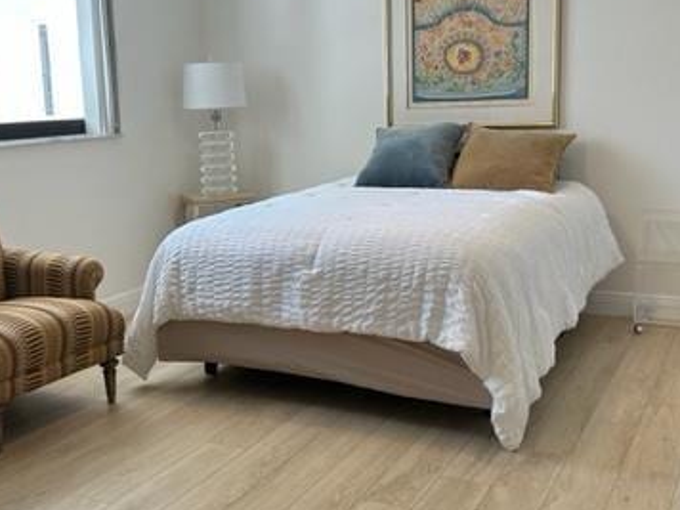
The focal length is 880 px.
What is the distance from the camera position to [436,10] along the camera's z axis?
482 centimetres

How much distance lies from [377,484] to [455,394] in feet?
1.57

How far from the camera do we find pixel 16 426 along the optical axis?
3251 mm

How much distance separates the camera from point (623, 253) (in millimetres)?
4645

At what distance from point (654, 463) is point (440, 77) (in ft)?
8.55

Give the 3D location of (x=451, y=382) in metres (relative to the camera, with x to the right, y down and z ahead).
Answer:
(0.38, 0.44, 3.08)

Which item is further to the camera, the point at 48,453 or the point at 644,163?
the point at 644,163

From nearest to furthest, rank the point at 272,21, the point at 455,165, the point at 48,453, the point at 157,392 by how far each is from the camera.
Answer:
1. the point at 48,453
2. the point at 157,392
3. the point at 455,165
4. the point at 272,21

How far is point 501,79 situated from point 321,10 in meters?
1.15

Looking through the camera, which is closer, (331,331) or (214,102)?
(331,331)

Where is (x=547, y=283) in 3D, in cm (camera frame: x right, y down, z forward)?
(77, 11, 335)

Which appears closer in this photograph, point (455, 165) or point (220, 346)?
point (220, 346)

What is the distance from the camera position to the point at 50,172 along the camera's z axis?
4373mm

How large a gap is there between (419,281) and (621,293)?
2.06 metres

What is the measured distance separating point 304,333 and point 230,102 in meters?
2.08

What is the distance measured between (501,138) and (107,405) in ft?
7.56

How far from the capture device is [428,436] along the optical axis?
3.14 m

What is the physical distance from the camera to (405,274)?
3.06 metres

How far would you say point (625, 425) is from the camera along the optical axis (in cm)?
323

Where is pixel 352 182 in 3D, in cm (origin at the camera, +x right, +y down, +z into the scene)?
(6, -39, 479)

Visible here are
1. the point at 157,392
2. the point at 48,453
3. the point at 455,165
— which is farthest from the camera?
the point at 455,165

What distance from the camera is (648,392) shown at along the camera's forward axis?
3557mm

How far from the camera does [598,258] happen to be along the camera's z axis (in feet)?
13.6
